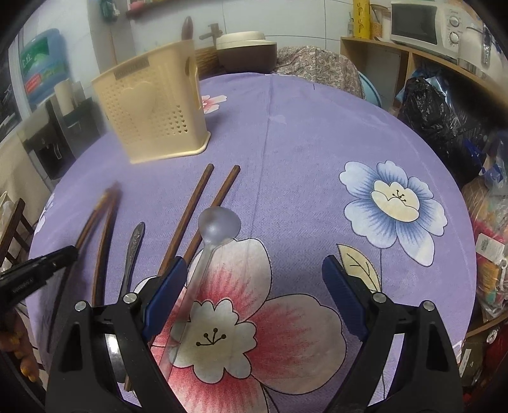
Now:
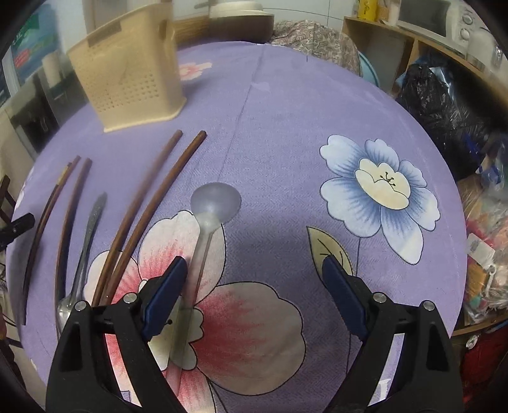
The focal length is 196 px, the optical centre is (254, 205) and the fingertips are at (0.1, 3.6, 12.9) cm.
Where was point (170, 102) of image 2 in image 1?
[197, 136]
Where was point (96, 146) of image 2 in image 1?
[124, 177]
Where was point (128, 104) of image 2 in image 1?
[156, 138]
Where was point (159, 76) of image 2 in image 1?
[187, 112]
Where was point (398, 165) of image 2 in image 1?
[407, 182]
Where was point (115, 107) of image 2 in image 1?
[143, 140]
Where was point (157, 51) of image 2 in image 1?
[184, 87]
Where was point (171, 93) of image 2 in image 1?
[198, 128]
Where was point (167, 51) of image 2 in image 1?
[192, 87]
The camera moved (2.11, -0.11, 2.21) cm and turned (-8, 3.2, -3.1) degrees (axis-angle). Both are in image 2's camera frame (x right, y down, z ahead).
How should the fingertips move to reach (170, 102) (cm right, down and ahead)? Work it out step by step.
Same point in image 1: (197, 136)
Lens distortion: too large to triangulate
Depth by eye ≈ 20.4 cm
Right of the camera ≈ -10.6 cm
Down from the camera ≈ -12.9 cm
Offset = (right, down, depth) - fingertips = (-10.6, -12.9, 20.4) - (0.1, 3.6, 12.9) = (-10.7, -16.5, 7.5) cm
Would the fingertips close on that exact spot? no
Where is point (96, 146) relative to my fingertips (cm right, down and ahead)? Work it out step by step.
Same point in image 1: (124, 177)
Lens distortion: too large to triangulate
Depth by eye ≈ 19.9 cm
Right of the camera ≈ -22.3 cm
Down from the camera ≈ -8.3 cm
Offset = (right, down, depth) - fingertips = (-22.3, -8.3, 19.9) - (0.1, 3.6, 12.9) = (-22.4, -11.9, 7.0) cm
Would the fingertips close on that exact spot? no
